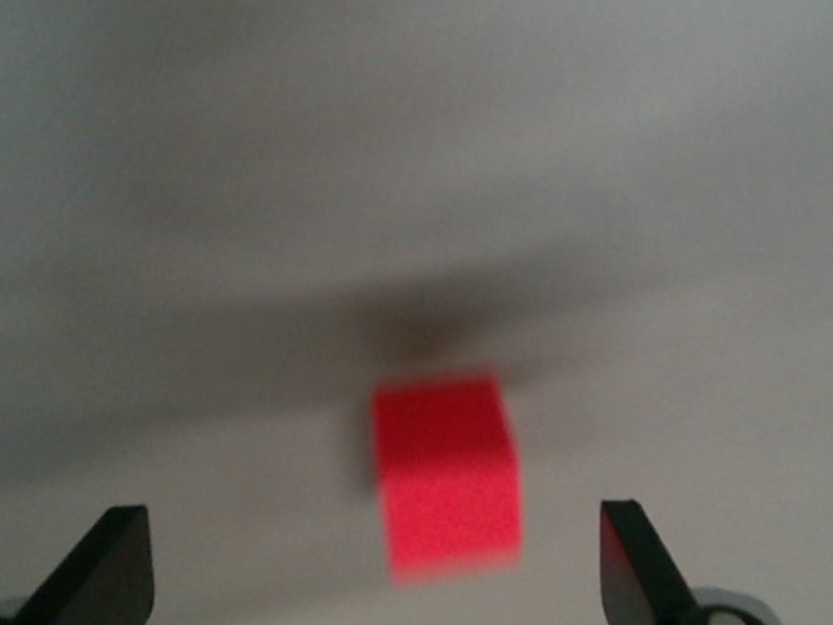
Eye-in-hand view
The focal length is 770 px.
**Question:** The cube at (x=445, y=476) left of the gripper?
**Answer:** No

